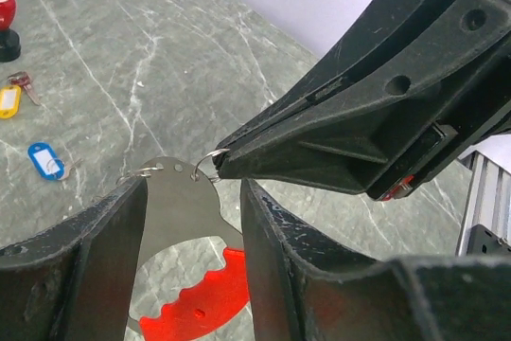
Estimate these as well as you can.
Query: Of the right or left border of the picture, which does the blue-tagged key at (x=49, y=166) sit away from?
Result: right
Query: Sweeping upward from the bottom border of the picture, would the yellow key tag at (x=7, y=106) be reached after the blue-tagged key at (x=49, y=166)?
Result: yes
Query: If you crop this photo from the top edge downward, is the yellow key tag at (x=7, y=106) the last of the two to be cut away, compared with the blue-tagged key at (x=49, y=166)?
Result: no
